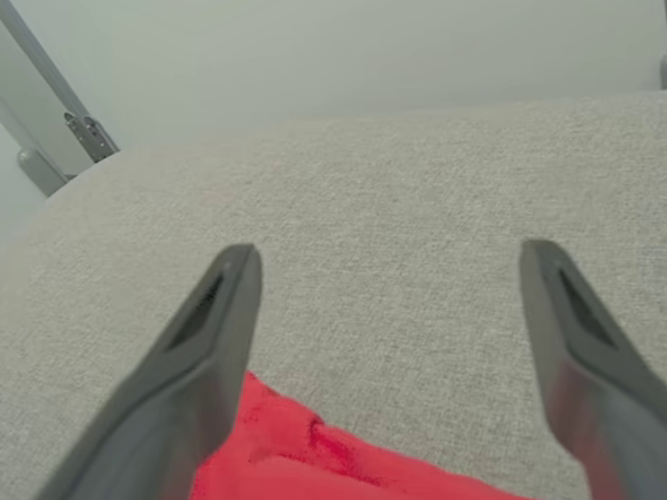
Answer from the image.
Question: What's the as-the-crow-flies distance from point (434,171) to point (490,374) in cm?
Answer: Roughly 15.0 centimeters.

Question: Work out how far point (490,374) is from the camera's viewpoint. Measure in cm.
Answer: Maybe 24.6 centimeters.

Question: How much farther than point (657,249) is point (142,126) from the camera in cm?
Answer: Point (142,126) is 85.8 centimeters farther back.

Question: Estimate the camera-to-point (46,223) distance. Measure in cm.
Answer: Close to 54.5 centimeters.

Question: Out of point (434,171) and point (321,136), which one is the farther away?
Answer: Point (321,136) is the more distant one.

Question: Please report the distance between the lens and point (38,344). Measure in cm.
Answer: Point (38,344) sits about 39.7 centimeters away.

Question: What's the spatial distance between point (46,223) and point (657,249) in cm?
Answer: Estimated: 46.8 centimeters.

